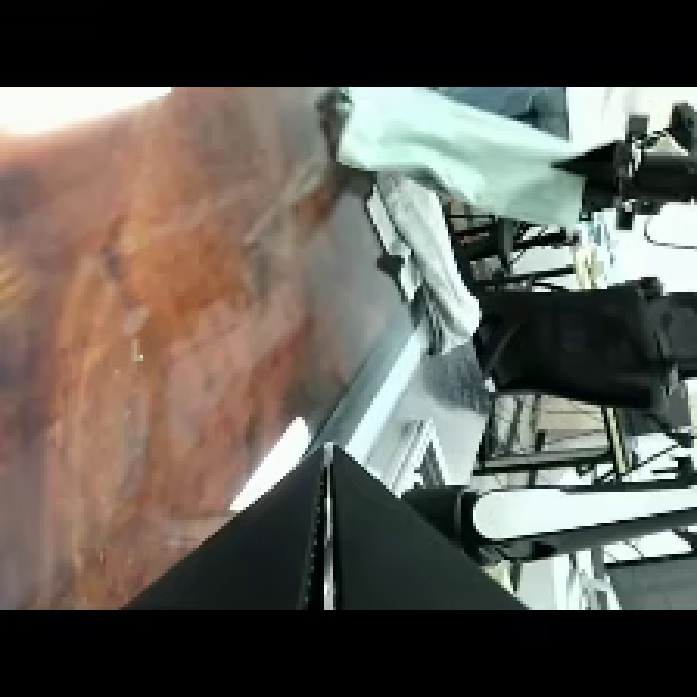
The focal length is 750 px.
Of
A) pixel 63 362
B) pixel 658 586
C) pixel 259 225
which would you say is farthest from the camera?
pixel 658 586

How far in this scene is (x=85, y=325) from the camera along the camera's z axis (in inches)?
18.87

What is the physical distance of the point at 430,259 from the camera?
1.067 metres

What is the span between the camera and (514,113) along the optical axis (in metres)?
2.147

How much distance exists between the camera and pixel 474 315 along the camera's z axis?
1.156 metres

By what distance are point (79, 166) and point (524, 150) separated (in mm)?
566

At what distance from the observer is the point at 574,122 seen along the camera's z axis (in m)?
2.121

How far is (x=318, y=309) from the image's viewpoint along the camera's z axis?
793mm

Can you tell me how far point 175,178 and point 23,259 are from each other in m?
0.179

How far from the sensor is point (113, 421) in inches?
19.36

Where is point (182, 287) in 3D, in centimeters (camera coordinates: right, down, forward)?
(-11.0, -5.6, 57.9)

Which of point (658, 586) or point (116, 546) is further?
point (658, 586)

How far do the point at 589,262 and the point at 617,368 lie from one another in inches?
38.69

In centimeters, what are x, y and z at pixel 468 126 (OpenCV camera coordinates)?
(17.1, -28.0, 88.9)

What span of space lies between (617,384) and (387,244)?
132.0 cm

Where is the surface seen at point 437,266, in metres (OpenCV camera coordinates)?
(0.162, -0.136, 1.077)

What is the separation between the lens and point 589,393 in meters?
2.149

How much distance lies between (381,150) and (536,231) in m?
2.001

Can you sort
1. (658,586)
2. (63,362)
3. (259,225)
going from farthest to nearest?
(658,586) → (259,225) → (63,362)

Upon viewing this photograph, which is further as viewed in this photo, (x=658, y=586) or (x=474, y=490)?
(x=658, y=586)

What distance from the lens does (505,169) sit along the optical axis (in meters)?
0.895

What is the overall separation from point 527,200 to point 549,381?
1348mm

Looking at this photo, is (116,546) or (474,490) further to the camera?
(474,490)
